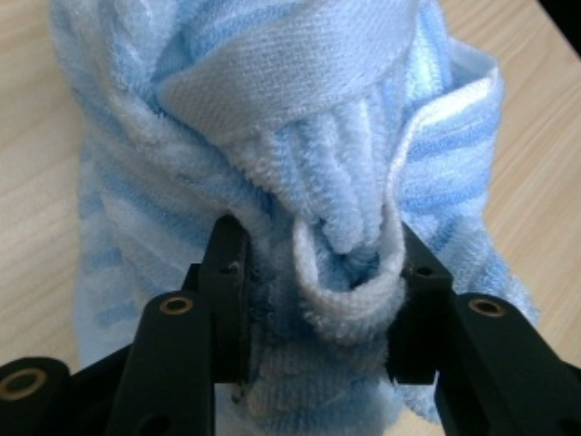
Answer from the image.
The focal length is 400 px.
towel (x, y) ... 342,182
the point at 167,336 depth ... 0.061 m
